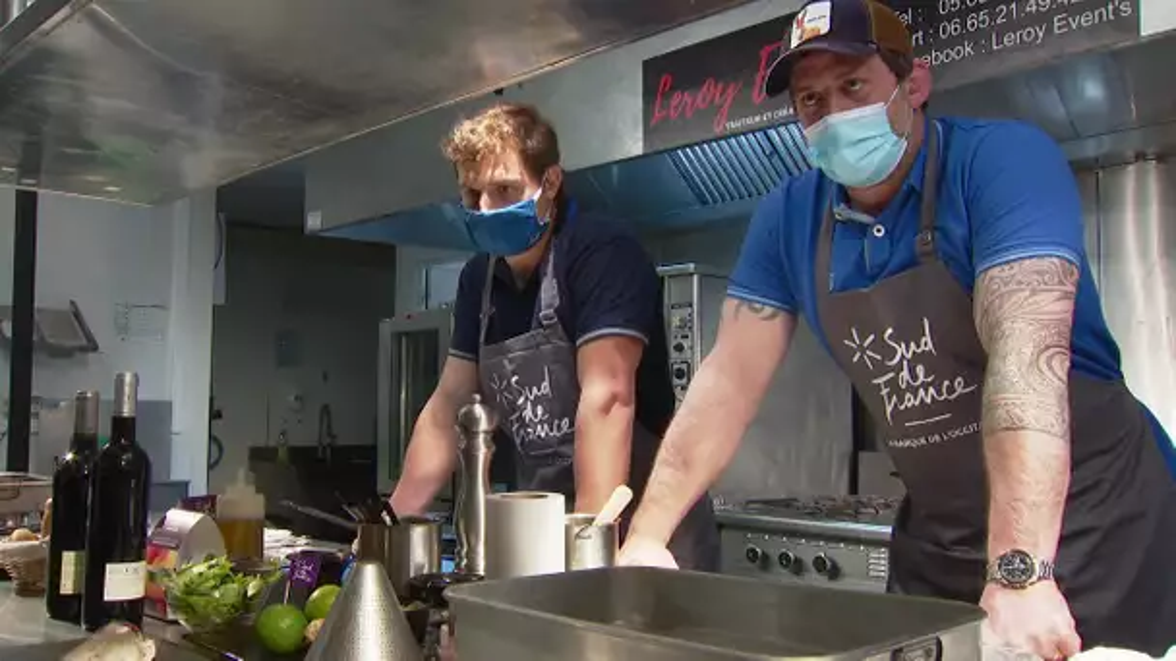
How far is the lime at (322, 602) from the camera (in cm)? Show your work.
Edges: (329, 584), (310, 620)
True span ≈ 4.5 cm
Span in pixels = √((329 − 310)² + (620 − 584)²) = 41 px
Focal length ≈ 1050 px
Depth = focal length × true span ÷ span in pixels = 1050 × 4.5 ÷ 41 = 115.2 cm
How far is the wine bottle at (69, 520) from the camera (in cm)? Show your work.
Edges: (83, 390), (58, 620)
True span ≈ 31.0 cm
Span in pixels = √((83 − 58)² + (620 − 390)²) = 231 px
Depth = focal length × true span ÷ span in pixels = 1050 × 31.0 ÷ 231 = 140.9 cm
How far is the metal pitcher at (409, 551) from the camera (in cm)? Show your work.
Edges: (406, 517), (406, 595)
True span ≈ 8.9 cm
Span in pixels = 595 − 517 = 78 px
Depth = focal length × true span ÷ span in pixels = 1050 × 8.9 ÷ 78 = 119.8 cm
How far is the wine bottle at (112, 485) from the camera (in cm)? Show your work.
Edges: (130, 371), (112, 621)
True span ≈ 31.0 cm
Span in pixels = √((130 − 112)² + (621 − 371)²) = 251 px
Depth = focal length × true span ÷ span in pixels = 1050 × 31.0 ÷ 251 = 129.7 cm
